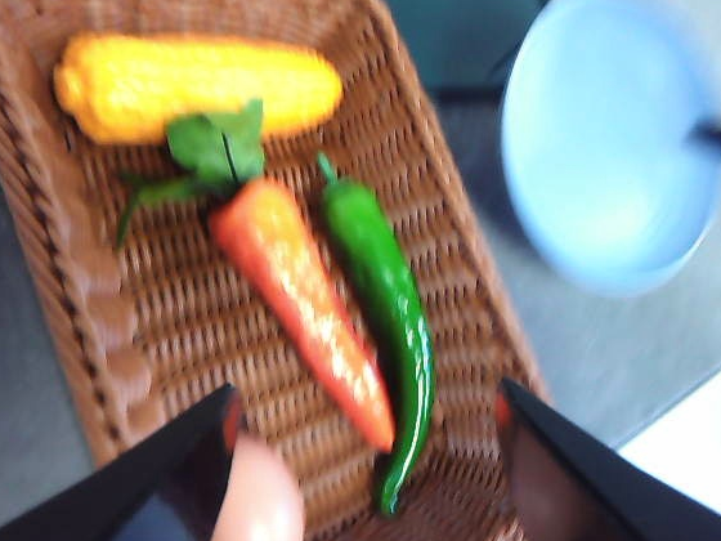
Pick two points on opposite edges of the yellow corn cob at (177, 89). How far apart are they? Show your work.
Actual size: about 13.2 cm
Edge pixels: (55, 87), (340, 93)
Size in pixels = sqrt((340 - 55)^2 + (93 - 87)^2) = 285 px
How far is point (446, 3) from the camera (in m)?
0.433
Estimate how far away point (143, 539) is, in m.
0.081
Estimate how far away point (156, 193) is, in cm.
23.8
